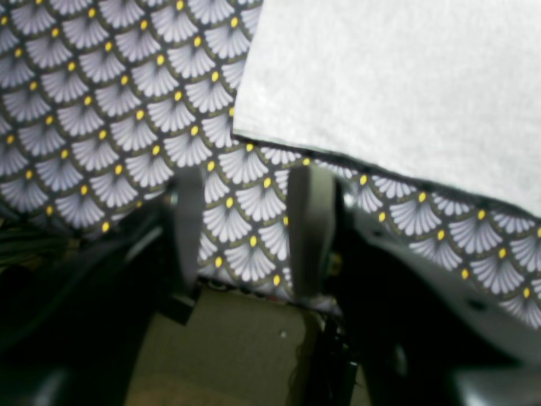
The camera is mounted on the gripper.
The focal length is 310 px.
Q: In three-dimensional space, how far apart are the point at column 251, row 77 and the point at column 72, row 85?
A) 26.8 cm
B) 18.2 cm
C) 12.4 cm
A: C
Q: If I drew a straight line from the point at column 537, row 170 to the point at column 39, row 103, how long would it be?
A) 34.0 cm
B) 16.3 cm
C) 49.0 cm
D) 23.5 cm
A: A
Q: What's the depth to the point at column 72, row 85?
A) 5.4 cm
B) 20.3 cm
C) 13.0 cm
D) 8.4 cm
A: B
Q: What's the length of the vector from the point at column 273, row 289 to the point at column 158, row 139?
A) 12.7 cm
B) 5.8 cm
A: A
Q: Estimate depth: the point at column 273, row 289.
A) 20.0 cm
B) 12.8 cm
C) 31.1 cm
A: A
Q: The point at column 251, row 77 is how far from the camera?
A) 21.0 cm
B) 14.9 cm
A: A
